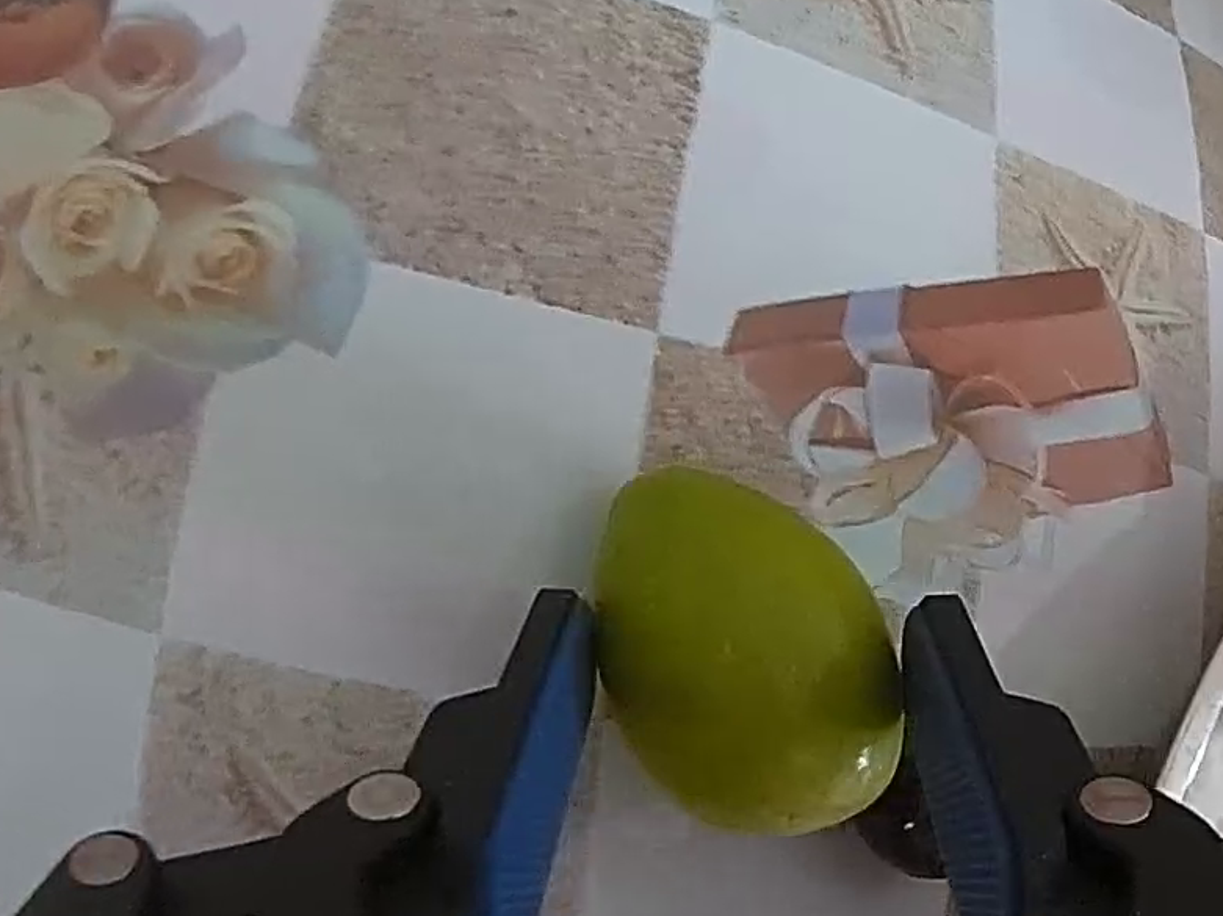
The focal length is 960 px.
The width across the green fruit located at <741, 633> works out to 4 cm.
The camera is separated from the green fruit located at <741, 633> by 11 cm.
